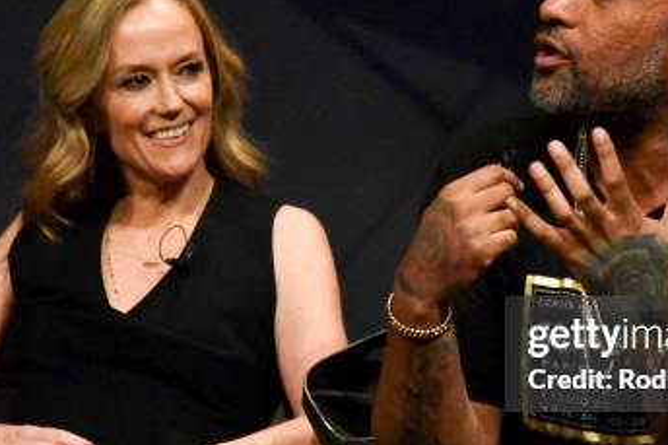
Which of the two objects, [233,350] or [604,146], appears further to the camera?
[233,350]

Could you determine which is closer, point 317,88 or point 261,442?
point 261,442

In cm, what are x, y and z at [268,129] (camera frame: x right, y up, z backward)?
(-13, 18, -877)

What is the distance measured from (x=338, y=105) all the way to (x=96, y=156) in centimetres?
100

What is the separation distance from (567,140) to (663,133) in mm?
196

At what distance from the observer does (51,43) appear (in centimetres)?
768

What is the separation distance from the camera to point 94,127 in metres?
7.80

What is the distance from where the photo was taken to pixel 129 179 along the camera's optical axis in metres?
7.78

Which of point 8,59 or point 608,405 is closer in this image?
point 608,405

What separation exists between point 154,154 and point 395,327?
1.32 meters

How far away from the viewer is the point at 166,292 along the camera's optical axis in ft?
24.8

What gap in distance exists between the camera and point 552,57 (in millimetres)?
6828

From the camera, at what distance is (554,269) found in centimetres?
677

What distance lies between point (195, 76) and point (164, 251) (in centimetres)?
30

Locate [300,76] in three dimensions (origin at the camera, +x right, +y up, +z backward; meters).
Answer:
(-0.07, 0.28, -8.74)

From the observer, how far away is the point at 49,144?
7805mm

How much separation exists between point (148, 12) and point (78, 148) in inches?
11.2

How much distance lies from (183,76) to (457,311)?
101cm

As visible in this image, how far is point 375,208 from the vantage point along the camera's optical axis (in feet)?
28.8

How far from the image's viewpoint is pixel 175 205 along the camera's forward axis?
772cm

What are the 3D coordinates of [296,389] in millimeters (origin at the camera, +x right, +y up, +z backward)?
(-63, -277, -7408)
